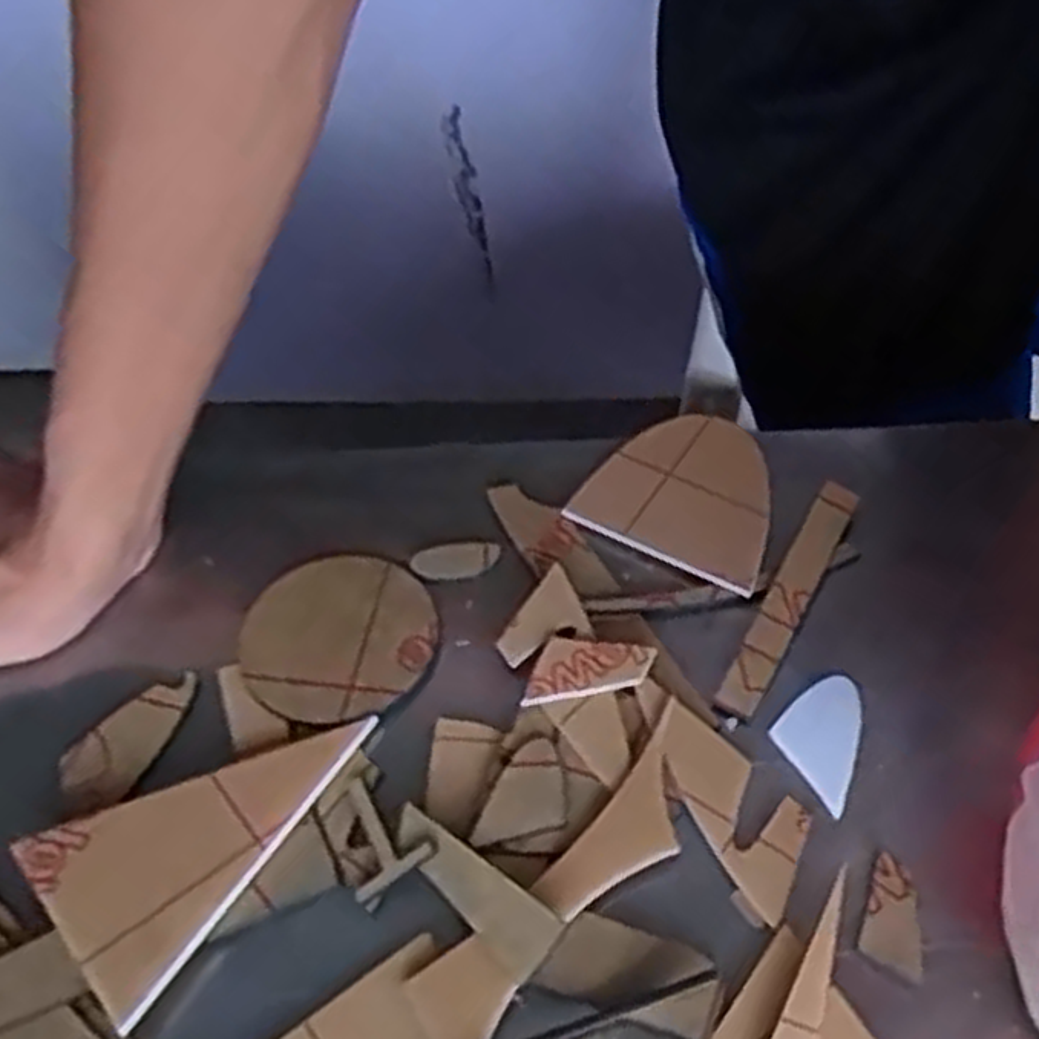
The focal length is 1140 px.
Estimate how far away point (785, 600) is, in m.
0.436
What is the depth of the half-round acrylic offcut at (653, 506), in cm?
46.9
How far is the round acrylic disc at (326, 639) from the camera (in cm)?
42.6
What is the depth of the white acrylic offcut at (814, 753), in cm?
40.9
